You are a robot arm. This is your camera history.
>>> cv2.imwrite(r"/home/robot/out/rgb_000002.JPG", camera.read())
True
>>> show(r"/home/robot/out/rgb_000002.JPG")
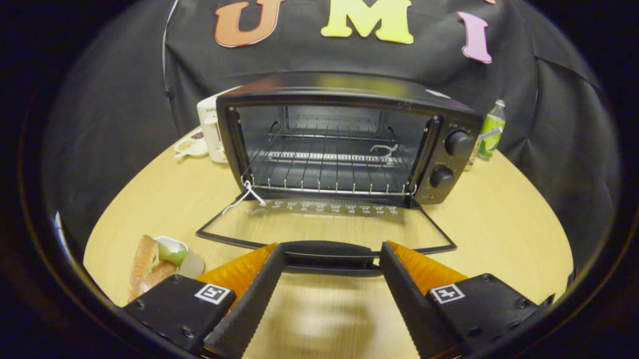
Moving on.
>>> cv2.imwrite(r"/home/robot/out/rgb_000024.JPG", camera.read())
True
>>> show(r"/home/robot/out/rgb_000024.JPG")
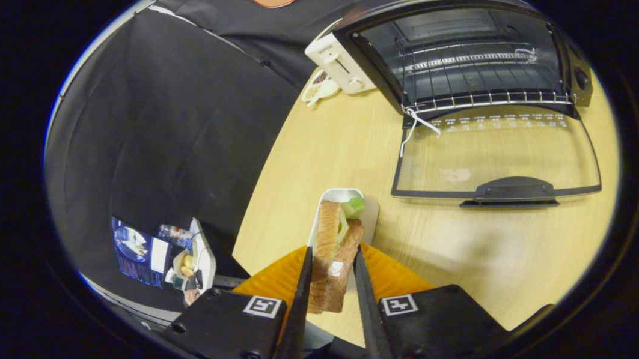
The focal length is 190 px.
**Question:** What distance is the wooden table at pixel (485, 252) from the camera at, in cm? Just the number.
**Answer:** 12.4

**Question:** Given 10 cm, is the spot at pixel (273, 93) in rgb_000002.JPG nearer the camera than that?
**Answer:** no

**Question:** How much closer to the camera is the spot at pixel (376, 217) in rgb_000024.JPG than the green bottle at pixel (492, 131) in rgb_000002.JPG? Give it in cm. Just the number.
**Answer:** 4.2

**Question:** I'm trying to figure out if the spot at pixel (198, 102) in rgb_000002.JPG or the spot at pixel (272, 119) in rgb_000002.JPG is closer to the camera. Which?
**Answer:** spot at pixel (272, 119) in rgb_000002.JPG

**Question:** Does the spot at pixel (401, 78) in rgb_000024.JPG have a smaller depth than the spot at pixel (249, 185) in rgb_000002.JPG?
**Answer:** yes

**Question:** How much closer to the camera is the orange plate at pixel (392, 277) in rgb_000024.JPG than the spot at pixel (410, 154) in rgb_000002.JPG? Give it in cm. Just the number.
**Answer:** 16.1

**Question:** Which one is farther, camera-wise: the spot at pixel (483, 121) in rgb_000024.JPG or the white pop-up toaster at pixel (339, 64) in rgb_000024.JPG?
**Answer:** white pop-up toaster at pixel (339, 64) in rgb_000024.JPG

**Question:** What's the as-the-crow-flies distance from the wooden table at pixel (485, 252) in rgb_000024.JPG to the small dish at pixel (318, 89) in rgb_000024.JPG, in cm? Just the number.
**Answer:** 52.5

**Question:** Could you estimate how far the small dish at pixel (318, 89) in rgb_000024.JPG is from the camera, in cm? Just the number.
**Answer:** 46.3

